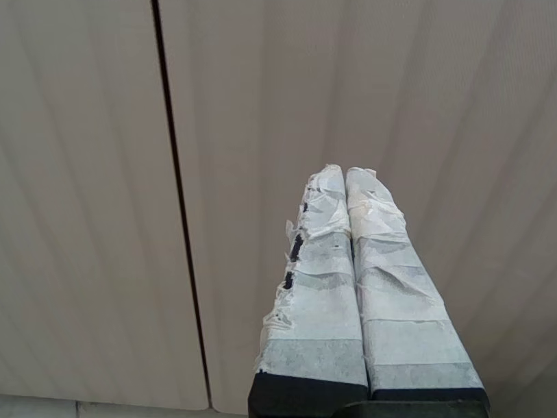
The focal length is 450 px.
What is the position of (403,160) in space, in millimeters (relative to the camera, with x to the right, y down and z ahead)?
(86, -33, 303)

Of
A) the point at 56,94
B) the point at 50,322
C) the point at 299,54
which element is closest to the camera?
the point at 299,54

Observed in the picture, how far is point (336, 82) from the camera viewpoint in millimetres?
268

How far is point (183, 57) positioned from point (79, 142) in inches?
4.20

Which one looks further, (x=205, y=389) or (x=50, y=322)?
(x=205, y=389)

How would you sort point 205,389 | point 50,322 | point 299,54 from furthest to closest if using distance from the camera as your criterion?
point 205,389 → point 50,322 → point 299,54

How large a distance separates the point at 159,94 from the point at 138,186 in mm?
86

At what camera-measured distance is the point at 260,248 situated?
38.3 cm

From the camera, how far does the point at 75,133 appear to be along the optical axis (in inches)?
12.34

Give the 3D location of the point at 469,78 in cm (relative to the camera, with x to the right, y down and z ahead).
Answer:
(11.3, -7.7, 25.7)

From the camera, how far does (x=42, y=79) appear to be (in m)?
0.285

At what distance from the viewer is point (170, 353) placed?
1.725ft

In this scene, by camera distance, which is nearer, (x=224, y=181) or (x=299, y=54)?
(x=299, y=54)

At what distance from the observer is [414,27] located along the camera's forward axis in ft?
0.789

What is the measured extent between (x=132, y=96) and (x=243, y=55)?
7.9 cm

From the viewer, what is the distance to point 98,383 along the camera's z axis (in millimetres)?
596

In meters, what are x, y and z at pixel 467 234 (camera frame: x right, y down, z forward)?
(0.151, 0.021, 0.348)

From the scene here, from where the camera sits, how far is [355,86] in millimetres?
269

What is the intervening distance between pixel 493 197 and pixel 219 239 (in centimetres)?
21.8

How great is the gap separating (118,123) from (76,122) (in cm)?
2.8

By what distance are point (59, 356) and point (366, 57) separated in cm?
50.4

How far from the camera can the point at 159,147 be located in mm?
315

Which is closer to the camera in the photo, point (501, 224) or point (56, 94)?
point (56, 94)
